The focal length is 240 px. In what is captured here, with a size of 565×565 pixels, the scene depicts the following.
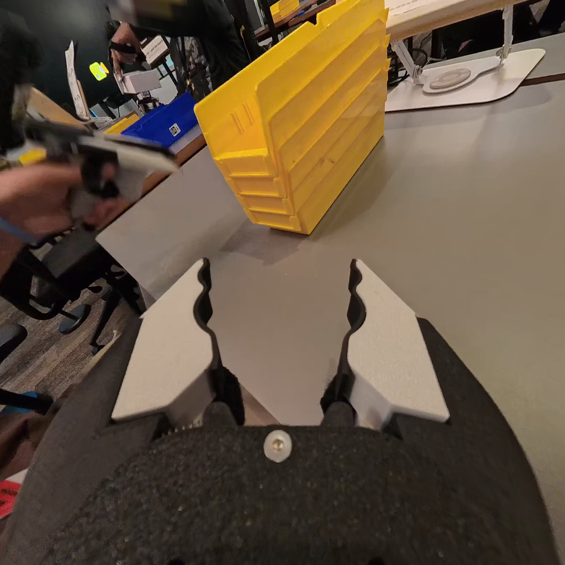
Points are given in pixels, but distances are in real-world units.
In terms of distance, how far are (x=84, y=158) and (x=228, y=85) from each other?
0.182 meters

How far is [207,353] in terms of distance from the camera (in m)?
0.075

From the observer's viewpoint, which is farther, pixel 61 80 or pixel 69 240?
pixel 61 80

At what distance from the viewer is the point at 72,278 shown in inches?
41.02

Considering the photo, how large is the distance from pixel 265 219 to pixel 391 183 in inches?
7.39

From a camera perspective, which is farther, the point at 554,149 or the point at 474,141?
the point at 474,141

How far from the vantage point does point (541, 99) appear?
325 mm

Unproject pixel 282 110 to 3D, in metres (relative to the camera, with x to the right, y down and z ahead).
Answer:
(0.000, -0.167, 0.231)

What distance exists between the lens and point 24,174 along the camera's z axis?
25.0 cm

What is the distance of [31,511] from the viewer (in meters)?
0.044

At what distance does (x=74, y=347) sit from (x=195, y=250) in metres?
1.706

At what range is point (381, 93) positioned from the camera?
14.56 inches

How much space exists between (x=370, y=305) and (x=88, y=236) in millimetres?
1498

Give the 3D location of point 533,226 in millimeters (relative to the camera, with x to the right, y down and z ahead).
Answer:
(236, -53, 223)

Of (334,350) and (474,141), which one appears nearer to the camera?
(334,350)

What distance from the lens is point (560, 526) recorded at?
0.123 meters

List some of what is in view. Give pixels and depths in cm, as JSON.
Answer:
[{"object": "grey table", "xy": [428, 244], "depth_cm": 25.5}, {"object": "white flat stand", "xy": [477, 76], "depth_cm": 41.2}]

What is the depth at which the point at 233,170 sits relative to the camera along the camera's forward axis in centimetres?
29.4
